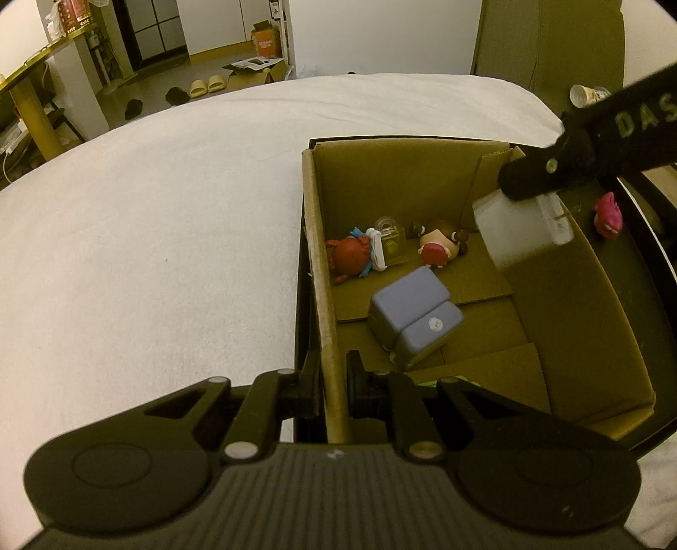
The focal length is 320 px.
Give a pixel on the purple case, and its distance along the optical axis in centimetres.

(416, 317), 17.4 centimetres

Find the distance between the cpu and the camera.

no cpu visible

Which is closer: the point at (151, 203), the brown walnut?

no brown walnut visible

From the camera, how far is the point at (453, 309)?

17.8 centimetres

